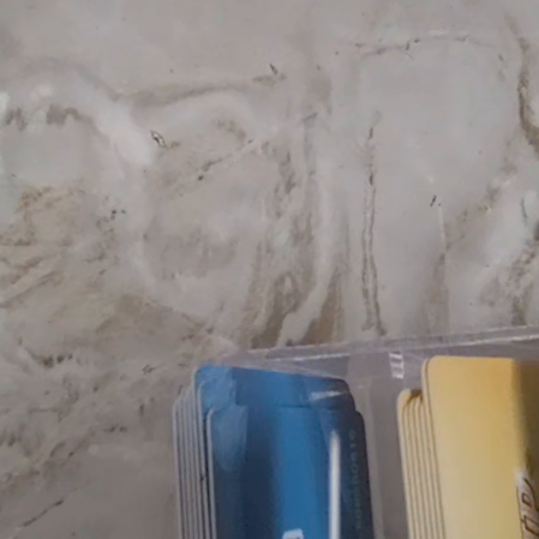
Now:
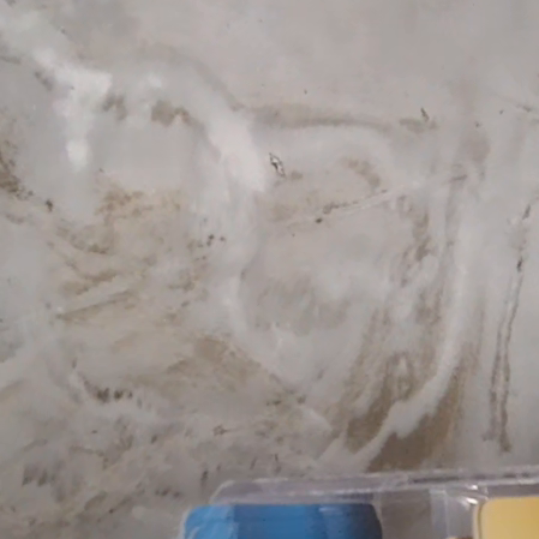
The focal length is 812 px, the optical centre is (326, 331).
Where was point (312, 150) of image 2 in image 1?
[185, 120]
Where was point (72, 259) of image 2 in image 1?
[2, 255]
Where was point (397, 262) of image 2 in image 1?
[271, 198]
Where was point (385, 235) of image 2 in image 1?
[257, 178]
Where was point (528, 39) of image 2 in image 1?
out of view
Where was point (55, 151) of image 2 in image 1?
out of view
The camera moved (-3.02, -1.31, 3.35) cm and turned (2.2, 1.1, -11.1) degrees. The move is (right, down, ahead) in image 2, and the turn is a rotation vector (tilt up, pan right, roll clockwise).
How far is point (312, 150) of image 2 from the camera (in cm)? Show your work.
Same point in image 1: (185, 120)
Lens distortion: small, but non-square pixels can throw off triangulation
Depth by eye ≈ 19.8 cm
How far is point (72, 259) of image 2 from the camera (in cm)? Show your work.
Same point in image 1: (2, 255)
Lens distortion: small
Corrected for the turn = (2, 255) rotated by (-2.2, -1.1, 11.1) degrees = (3, 223)
Shift in x = 3 − 72 = -69 px
Pixels from centre = 3 − 326 = -323 px
Depth = (focal length × move right − pixels from centre × move ahead) ÷ shift = (812 × (-3.02) − (-323) × 3.35) ÷ (-69) = (-2452.24 − (-1082.05)) ÷ (-69) = -1370.19 ÷ (-69) = 19.9 cm
